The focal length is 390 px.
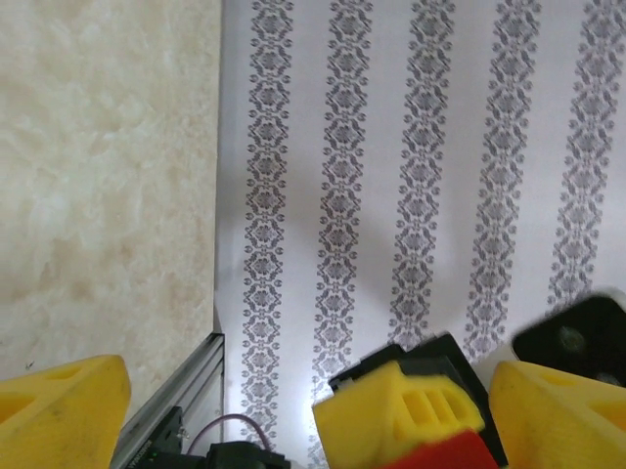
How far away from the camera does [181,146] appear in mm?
480

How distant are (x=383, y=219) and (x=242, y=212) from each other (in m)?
0.25

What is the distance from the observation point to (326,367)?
0.71 m

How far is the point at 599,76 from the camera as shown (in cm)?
61.5

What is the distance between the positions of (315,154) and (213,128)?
177 mm

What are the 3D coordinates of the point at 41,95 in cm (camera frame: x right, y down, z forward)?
(-17.4, -9.4, 25.0)

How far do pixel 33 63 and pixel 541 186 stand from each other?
0.70 metres

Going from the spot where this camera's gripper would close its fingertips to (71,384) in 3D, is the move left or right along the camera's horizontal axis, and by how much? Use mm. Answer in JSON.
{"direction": "left", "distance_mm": 47}

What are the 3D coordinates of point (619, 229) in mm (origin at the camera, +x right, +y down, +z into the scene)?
(527, -14, 640)

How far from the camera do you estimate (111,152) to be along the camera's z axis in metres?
0.33

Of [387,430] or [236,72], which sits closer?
[387,430]

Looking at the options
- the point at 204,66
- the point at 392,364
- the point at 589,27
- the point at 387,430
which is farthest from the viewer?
the point at 589,27

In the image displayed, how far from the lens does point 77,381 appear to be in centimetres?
7.6

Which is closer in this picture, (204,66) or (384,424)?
(384,424)

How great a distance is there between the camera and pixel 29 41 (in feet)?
0.78

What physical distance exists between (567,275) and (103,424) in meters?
0.76

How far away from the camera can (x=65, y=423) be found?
2.81 inches

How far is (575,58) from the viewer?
615 mm

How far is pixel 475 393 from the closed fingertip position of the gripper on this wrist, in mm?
91

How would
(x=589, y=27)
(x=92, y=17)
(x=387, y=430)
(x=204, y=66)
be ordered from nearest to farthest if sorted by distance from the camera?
(x=387, y=430) < (x=92, y=17) < (x=204, y=66) < (x=589, y=27)

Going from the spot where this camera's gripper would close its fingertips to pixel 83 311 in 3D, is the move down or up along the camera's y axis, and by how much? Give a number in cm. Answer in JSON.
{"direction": "down", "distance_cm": 2.5}

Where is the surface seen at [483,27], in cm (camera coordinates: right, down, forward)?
(29.0, -34.3, 62.2)

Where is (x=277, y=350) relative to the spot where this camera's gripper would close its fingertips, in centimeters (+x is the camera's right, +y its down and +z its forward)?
(-5.5, 17.5, 62.2)

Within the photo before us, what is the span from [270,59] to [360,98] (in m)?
0.17

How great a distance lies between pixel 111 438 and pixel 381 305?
0.64 metres

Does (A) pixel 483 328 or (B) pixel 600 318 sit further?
(A) pixel 483 328

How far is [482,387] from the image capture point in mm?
154
